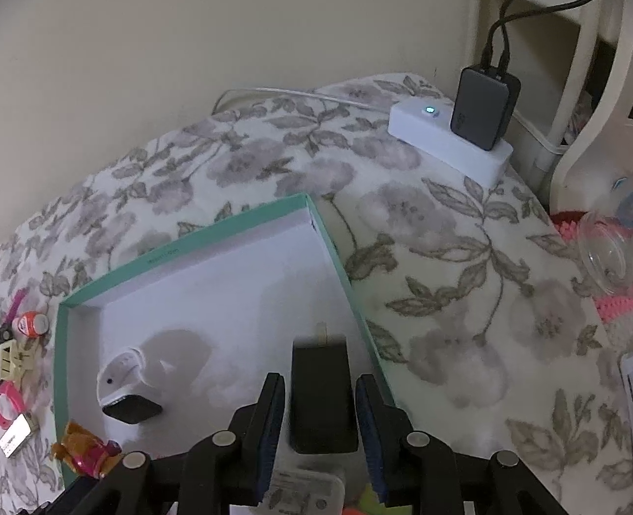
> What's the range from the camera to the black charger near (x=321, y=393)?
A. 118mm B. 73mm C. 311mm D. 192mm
A. 118mm
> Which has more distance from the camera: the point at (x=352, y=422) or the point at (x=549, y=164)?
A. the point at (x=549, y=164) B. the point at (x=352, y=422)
A. the point at (x=549, y=164)
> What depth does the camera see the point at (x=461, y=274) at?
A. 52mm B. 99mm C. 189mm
C. 189mm
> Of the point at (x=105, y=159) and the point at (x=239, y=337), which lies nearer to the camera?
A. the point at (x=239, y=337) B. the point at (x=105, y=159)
A. the point at (x=239, y=337)
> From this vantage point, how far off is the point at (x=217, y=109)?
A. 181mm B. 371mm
B. 371mm
